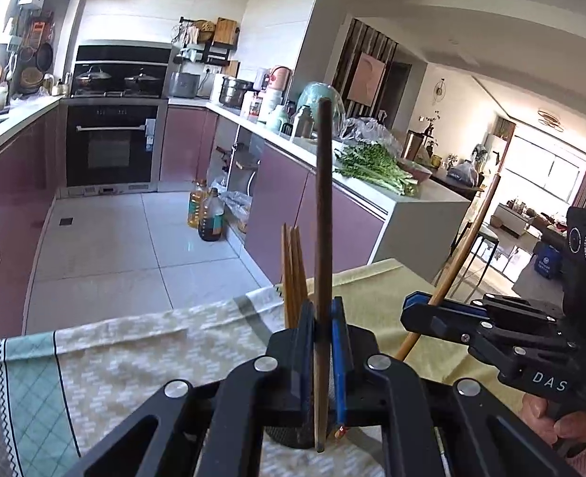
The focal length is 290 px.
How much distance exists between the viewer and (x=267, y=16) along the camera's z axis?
1894 millimetres

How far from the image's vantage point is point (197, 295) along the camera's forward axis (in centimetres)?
142.9

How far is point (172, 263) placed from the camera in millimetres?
1593

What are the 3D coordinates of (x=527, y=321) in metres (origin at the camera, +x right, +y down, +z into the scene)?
(0.155, 0.058, 0.142)

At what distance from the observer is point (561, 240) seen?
2.55 metres

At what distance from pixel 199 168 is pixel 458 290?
2802mm

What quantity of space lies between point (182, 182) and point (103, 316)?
1.51 m

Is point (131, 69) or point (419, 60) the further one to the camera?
point (419, 60)

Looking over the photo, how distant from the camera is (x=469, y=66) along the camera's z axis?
3253 millimetres

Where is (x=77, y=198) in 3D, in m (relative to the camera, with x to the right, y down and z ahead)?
(-1.760, -0.310, 1.866)

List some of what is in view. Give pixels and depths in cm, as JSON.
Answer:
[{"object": "dark brown wooden chopstick", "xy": [323, 220], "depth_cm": 11.3}]

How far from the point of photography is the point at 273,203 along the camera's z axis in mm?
1396

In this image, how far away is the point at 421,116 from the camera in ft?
13.69

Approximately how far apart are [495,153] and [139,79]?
23.528ft

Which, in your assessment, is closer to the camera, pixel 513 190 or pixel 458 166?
pixel 458 166

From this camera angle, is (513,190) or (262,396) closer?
(262,396)

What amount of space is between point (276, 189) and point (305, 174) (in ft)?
0.81

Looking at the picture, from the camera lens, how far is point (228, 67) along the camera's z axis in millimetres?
2399
